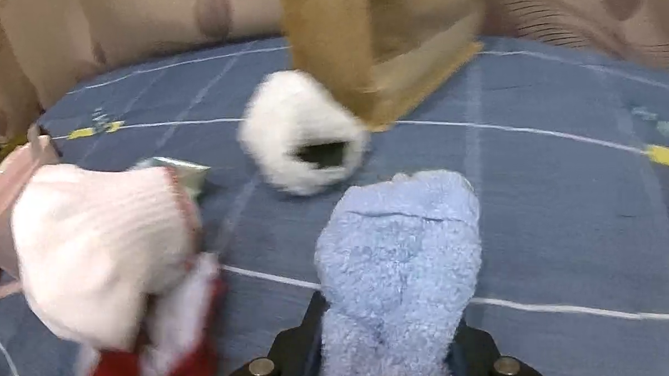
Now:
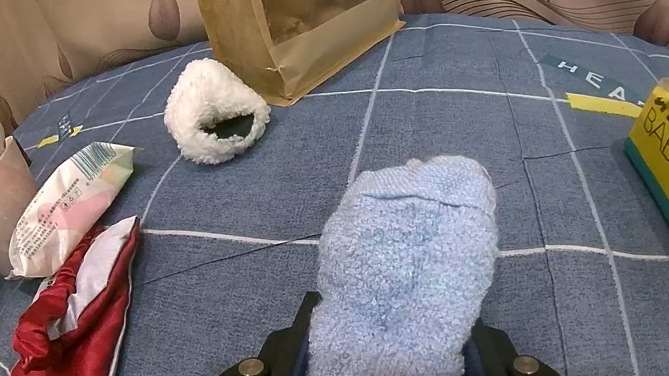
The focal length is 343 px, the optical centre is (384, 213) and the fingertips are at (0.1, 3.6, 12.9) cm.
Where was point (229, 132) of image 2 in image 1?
[321, 160]
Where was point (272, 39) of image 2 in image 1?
[373, 58]
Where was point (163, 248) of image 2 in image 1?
[255, 293]
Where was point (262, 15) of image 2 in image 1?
[365, 31]
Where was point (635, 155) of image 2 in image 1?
out of view
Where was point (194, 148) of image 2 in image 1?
[287, 177]
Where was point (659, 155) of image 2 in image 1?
out of view
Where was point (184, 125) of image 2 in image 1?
[275, 151]
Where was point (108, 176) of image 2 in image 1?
[176, 198]
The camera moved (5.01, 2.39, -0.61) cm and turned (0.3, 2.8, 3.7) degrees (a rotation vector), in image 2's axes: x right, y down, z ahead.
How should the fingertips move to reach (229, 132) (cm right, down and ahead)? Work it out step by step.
In image 1: (321, 160)
Lens distortion: too large to triangulate
Depth by eye ≈ 18.6 cm
Right of the camera ≈ -9.3 cm
Down from the camera ≈ -4.8 cm
Offset = (right, down, depth) − fingertips = (-9.3, -4.8, 18.6) − (0.1, 3.6, 12.9) = (-9.4, -8.4, 5.7) cm
If I closed now, would that point be between the fingertips? no
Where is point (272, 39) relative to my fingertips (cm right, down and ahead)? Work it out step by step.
In image 1: (373, 58)
Lens distortion: too large to triangulate
Depth by eye ≈ 18.9 cm
Right of the camera ≈ -7.1 cm
Down from the camera ≈ -11.0 cm
Offset = (right, down, depth) − fingertips = (-7.1, -11.0, 18.9) − (0.1, 3.6, 12.9) = (-7.2, -14.6, 6.0) cm
If I closed now, would that point be between the fingertips? no
